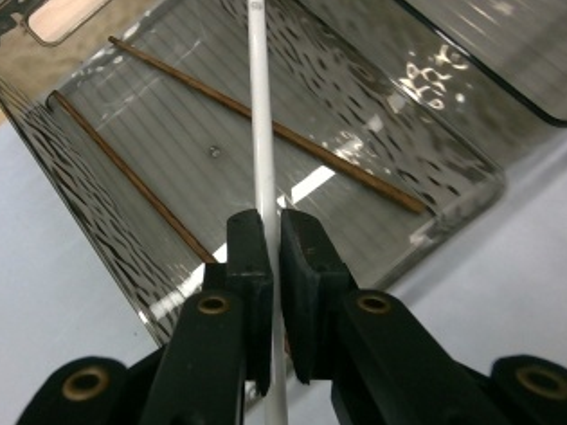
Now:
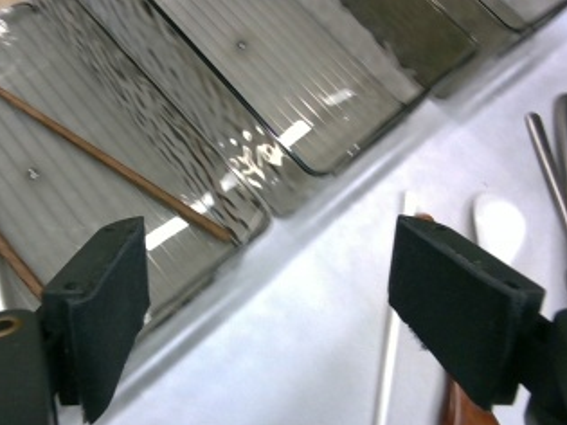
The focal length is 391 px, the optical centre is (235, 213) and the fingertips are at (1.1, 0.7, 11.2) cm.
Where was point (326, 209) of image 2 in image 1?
[546, 163]
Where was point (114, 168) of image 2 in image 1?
[290, 139]
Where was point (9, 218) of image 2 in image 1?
[198, 196]
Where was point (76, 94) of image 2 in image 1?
[246, 66]
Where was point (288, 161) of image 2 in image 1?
[518, 111]
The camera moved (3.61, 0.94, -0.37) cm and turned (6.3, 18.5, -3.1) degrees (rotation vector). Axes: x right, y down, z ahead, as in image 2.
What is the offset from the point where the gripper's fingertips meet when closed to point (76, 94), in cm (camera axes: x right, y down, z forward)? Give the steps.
Same point in image 1: (246, 66)
Lens distortion: small
Without the rotation = (246, 66) rotated by (-6.3, -18.5, 3.1) degrees = (125, 106)
Disparity in x = 125 - 76 = 49 px
Pixels from centre = 125 - 235 = -110 px
Depth = (focal length * move right - pixels from centre * move ahead) / disparity = (391 * 3.61 - (-110) * (-0.37)) / 49 = (1411.51 - 40.7) / 49 = 1370.81 / 49 = 28.0 cm
Right of the camera = (x - centre x) * depth / focal length = (76 - 235) * 28.0 / 391 = -11.4 cm
Down from the camera = (y - centre y) * depth / focal length = (94 - 213) * 28.0 / 391 = -8.5 cm
From the fingertips = (right, down, depth) - fingertips = (-11.4, -8.5, 28.0) - (1.1, 0.7, 11.2) = (-12.5, -9.2, 16.8) cm
Between the fingers? no
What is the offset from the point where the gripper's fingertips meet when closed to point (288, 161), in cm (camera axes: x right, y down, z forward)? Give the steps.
Same point in image 1: (518, 111)
Lens distortion: small
Without the rotation = (518, 111) rotated by (-6.3, -18.5, 3.1) degrees = (357, 178)
Disparity in x = 357 - 288 = 69 px
Pixels from centre = 357 - 235 = 122 px
Depth = (focal length * move right - pixels from centre * move ahead) / disparity = (391 * 3.61 - 122 * (-0.37)) / 69 = (1411.51 - (-45.14)) / 69 = 1456.65 / 69 = 21.1 cm
Right of the camera = (x - centre x) * depth / focal length = (288 - 235) * 21.1 / 391 = 2.9 cm
Down from the camera = (y - centre y) * depth / focal length = (161 - 213) * 21.1 / 391 = -2.8 cm
From the fingertips = (right, down, depth) - fingertips = (2.9, -2.8, 21.1) - (1.1, 0.7, 11.2) = (1.8, -3.5, 9.9) cm
Between the fingers? no
